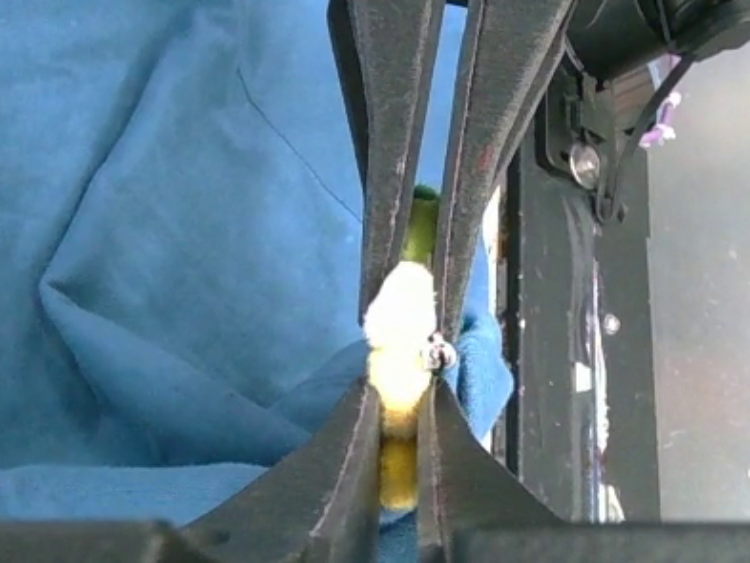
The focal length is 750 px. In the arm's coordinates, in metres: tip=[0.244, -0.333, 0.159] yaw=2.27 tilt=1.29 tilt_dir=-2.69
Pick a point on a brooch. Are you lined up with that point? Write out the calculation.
Brooch: pixel (399, 334)
Spot straight below the gripper: (200, 444)
Offset right in the image ≈ -0.011 m (measured in the arm's xy plane; from this camera angle, the point appears right of the landing spot)
Offset up in the image ≈ 0.008 m
Image right, in the arm's axes = (cos(yaw), sin(yaw)) = (cos(2.27), sin(2.27)) = (-0.644, 0.765)
Image up, in the arm's axes = (-sin(yaw), cos(yaw)) = (-0.765, -0.644)
Move = offset right × image right + offset up × image up = -0.011 × (-0.644, 0.765) + 0.008 × (-0.765, -0.644) = (0.001, -0.014) m
Target = tip + move = (0.244, -0.333) + (0.001, -0.014) = (0.245, -0.347) m
Distance to move = √(0.001² + (-0.014)²) = 0.014 m
Lined up (within 0.02 m)? 0.014 < 0.02, so yes
